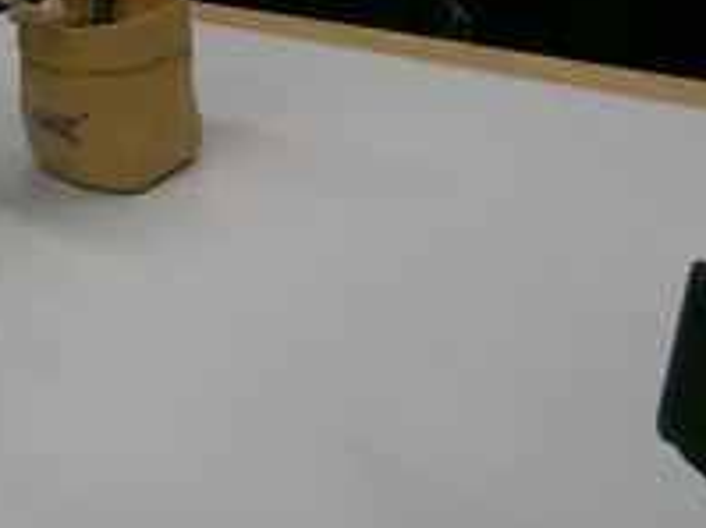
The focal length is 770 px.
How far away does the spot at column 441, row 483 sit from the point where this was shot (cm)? Approximately 20.7 centimetres
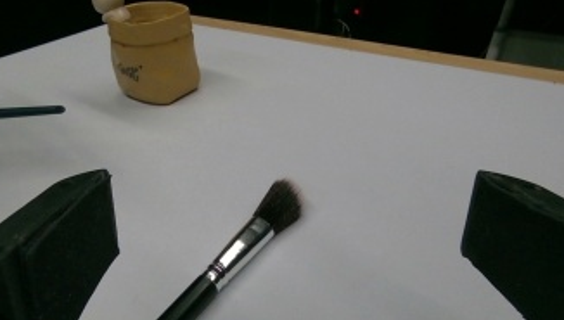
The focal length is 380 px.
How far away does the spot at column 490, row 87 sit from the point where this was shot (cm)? Approximately 35.9 centimetres
